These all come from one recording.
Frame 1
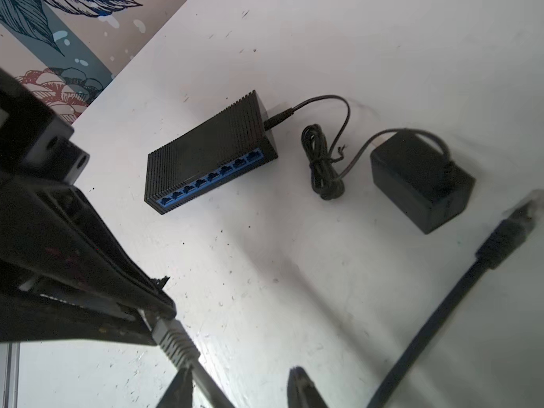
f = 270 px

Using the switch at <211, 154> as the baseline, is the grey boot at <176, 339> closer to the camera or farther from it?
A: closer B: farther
A: closer

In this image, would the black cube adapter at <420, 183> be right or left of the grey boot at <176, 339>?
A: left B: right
B: right

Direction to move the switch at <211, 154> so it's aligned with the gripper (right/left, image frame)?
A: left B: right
B: right

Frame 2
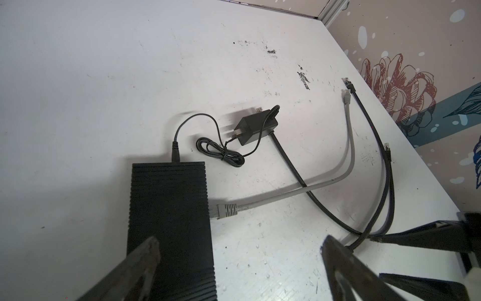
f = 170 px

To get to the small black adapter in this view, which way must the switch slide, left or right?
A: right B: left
A: right

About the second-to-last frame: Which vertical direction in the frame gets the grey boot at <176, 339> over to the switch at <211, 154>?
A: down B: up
B: up

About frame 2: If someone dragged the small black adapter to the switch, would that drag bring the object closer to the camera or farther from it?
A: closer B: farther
A: closer

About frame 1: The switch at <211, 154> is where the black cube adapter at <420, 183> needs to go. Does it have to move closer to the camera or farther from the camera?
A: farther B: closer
A: farther

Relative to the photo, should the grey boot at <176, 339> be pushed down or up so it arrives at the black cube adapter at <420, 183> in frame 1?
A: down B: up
B: up

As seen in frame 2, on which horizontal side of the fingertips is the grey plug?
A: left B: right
A: left

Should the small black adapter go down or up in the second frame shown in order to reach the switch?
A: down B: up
A: down

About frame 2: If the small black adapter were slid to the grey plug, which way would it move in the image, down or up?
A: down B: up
A: down

